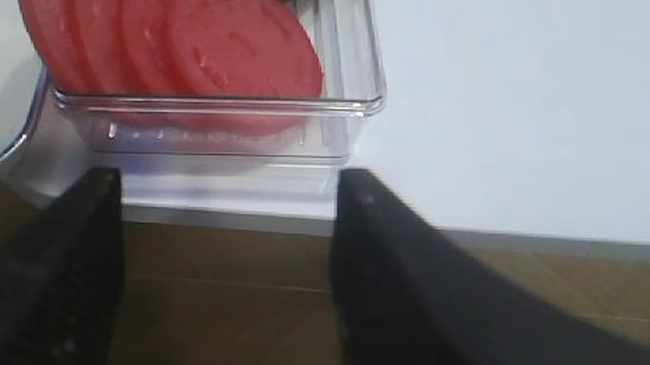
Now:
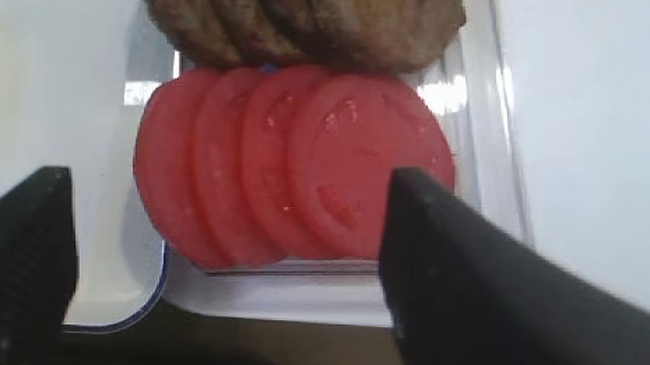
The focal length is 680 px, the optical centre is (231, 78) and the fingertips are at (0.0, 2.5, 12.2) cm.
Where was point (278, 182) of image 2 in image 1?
[155, 38]
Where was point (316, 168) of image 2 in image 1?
[193, 32]
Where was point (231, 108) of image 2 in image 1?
out of view
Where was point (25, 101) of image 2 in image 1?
out of view
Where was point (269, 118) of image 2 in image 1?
out of view
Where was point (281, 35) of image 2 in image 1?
out of view
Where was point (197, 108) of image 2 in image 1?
out of view
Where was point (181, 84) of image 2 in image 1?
out of view
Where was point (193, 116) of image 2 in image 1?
out of view
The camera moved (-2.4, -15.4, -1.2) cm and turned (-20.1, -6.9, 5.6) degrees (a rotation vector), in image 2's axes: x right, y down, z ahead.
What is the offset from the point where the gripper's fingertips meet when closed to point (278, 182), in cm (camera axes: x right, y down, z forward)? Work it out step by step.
Match in image 1: (155, 38)
Lens distortion: small
Corrected for the turn = (155, 38) rotated by (20.1, 6.9, -5.6) degrees = (219, -211)
Disparity in y = -211 - 182 = -393 px
Pixels from centre = -211 - 78 = -289 px
Depth = (focal length × move down - pixels from centre × move ahead) / disparity = (680 × (-15.4) - (-289) × (-1.2)) / (-393) = (-10472 - 346.8) / (-393) = -10818.8 / (-393) = 27.5 cm
Right of the camera = (x - centre x) × depth / focal length = (278 - 231) × 27.5 / 680 = 1.9 cm
Down from the camera = (y - centre y) × depth / focal length = (182 - 78) × 27.5 / 680 = 4.2 cm
Offset = (right, down, depth) - fingertips = (1.9, 4.2, 27.5) - (0.0, 2.5, 12.2) = (1.9, 1.7, 15.3) cm
Is that point where the fingertips would close? no
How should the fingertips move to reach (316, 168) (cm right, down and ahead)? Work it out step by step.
Match in image 1: (193, 32)
Lens distortion: small
Corrected for the turn = (193, 32) rotated by (20.1, 6.9, -5.6) degrees = (259, -224)
Disparity in y = -224 - 168 = -392 px
Pixels from centre = -224 - 78 = -302 px
Depth = (focal length × move down - pixels from centre × move ahead) / disparity = (680 × (-15.4) - (-302) × (-1.2)) / (-392) = (-10472 - 362.4) / (-392) = -10834.4 / (-392) = 27.6 cm
Right of the camera = (x - centre x) × depth / focal length = (316 - 231) × 27.6 / 680 = 3.5 cm
Down from the camera = (y - centre y) × depth / focal length = (168 - 78) × 27.6 / 680 = 3.7 cm
Offset = (right, down, depth) - fingertips = (3.5, 3.7, 27.6) - (0.0, 2.5, 12.2) = (3.5, 1.2, 15.4) cm
Is that point where the fingertips would close? no
